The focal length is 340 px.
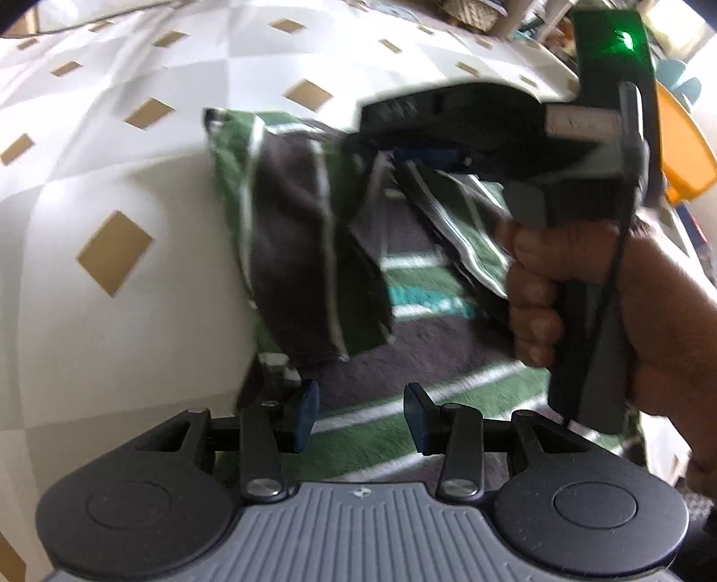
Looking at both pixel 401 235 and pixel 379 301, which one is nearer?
pixel 379 301

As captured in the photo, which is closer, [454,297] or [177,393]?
[177,393]

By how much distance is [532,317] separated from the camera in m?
0.139

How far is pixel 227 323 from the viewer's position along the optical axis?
165 mm

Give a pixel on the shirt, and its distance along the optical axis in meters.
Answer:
(448, 367), 0.194 meters

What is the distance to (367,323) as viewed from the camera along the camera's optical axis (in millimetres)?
179

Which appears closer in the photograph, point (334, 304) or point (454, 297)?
point (334, 304)

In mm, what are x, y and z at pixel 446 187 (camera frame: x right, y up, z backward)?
(62, 90, -227)

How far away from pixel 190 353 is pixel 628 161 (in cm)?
20.5

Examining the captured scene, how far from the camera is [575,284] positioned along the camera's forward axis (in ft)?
0.402

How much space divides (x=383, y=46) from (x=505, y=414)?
0.528m

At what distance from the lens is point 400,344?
0.190 m

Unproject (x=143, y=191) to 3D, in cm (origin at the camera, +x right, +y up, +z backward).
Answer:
(-14.4, 7.9, -17.7)

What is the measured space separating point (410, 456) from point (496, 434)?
0.090 metres

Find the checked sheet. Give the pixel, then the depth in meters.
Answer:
(135, 340), 0.146 meters

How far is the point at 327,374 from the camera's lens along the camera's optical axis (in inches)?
6.74

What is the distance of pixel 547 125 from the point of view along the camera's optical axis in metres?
0.099

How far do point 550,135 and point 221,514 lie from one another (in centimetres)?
15.2

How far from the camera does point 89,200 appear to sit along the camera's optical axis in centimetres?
16.4
